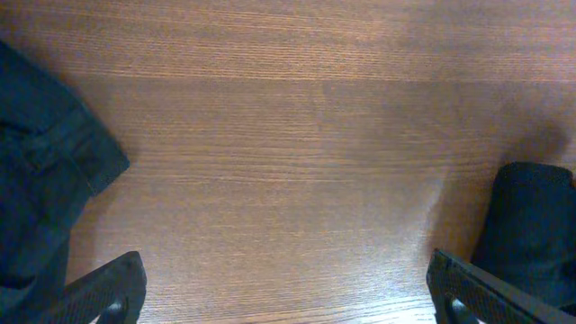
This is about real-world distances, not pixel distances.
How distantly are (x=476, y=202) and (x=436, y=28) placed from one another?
0.195m

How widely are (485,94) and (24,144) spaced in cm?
44.3

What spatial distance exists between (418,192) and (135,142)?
295 millimetres

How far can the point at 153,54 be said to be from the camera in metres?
0.283

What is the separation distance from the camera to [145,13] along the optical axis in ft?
0.924

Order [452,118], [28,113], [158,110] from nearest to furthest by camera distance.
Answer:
[28,113], [158,110], [452,118]

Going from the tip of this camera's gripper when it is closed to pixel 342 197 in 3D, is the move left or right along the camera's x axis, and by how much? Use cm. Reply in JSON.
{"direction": "right", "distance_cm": 5.7}

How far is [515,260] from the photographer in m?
0.278

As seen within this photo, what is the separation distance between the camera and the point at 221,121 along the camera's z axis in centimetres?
29.2

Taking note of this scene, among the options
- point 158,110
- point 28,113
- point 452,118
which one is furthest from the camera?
point 452,118

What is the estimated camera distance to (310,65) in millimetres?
298

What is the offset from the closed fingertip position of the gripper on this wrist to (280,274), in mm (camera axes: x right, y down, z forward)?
(-8, 83, 207)

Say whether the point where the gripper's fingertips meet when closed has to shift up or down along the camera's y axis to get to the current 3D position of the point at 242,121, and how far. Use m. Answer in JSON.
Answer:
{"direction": "up", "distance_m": 0.075}

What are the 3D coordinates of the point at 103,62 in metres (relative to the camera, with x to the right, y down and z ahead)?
(-0.180, -0.097, 0.279)

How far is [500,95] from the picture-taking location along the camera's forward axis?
0.319 meters

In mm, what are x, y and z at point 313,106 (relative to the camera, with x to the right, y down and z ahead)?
(25, -57, 300)

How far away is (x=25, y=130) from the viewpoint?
0.756 feet

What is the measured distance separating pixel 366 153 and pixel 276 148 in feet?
0.310

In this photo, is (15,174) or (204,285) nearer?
(15,174)

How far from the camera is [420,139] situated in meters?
0.312

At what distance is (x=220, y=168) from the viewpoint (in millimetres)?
293

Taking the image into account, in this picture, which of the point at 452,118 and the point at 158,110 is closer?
the point at 158,110

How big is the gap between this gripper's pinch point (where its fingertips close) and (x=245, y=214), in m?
0.207

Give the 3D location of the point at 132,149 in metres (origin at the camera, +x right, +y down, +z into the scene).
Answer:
(-0.153, -0.012, 0.285)

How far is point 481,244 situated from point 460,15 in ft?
0.806

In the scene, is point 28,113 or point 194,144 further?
point 194,144

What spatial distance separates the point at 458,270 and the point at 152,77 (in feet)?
0.968
